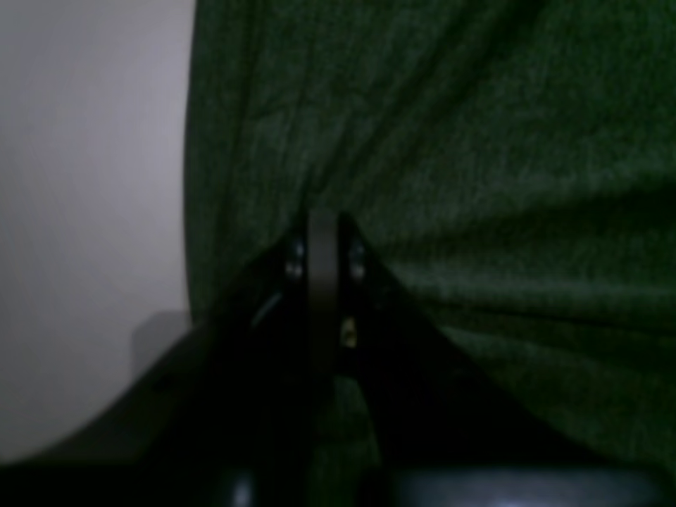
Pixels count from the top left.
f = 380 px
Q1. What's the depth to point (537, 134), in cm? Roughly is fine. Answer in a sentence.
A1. Point (537, 134) appears at a camera distance of 14 cm.

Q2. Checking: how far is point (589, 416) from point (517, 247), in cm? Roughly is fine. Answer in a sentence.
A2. A string stretched from point (589, 416) to point (517, 247) would measure 7 cm.

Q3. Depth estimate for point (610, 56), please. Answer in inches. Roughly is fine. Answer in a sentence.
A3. The distance from the camera to point (610, 56) is 6 in.

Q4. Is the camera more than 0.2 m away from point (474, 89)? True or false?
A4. false

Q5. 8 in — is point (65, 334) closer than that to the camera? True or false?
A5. true

